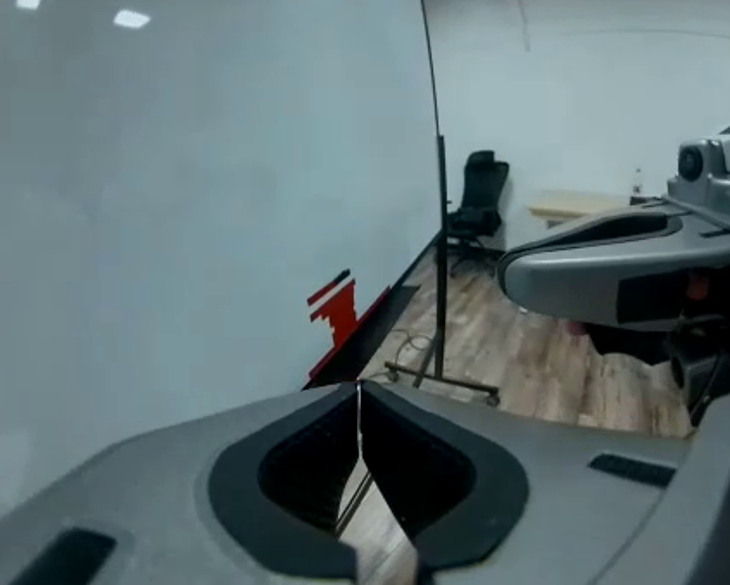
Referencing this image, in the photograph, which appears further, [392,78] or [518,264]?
[392,78]

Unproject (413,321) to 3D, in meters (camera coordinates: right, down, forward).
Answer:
(0.348, 0.215, 1.890)

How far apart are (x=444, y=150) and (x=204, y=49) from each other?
81.2 cm

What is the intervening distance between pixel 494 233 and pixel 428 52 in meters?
1.95

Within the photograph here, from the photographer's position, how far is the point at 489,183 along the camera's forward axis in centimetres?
217.5

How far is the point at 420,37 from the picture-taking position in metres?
0.53

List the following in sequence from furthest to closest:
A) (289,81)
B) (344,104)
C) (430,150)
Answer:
(430,150), (344,104), (289,81)

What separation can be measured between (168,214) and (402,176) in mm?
472

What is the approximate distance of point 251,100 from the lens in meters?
0.18

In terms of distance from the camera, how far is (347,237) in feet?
1.20

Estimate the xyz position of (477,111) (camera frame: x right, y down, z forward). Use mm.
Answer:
(1077, -1643, 1975)

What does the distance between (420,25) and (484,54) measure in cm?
195.5

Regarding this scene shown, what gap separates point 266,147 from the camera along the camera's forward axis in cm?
21.2

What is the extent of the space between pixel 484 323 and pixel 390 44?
1.78m

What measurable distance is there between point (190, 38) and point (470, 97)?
2.67m

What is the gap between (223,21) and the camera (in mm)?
131

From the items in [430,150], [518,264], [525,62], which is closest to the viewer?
[518,264]

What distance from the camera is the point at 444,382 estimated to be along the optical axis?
1.31 meters

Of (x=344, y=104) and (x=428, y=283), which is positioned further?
(x=428, y=283)

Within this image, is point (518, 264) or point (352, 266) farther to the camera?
point (352, 266)

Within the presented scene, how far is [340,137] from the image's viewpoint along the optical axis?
12.14 inches

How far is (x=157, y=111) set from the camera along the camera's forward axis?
0.12m

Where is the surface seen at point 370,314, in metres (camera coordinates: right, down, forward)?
(0.009, 0.040, 0.460)
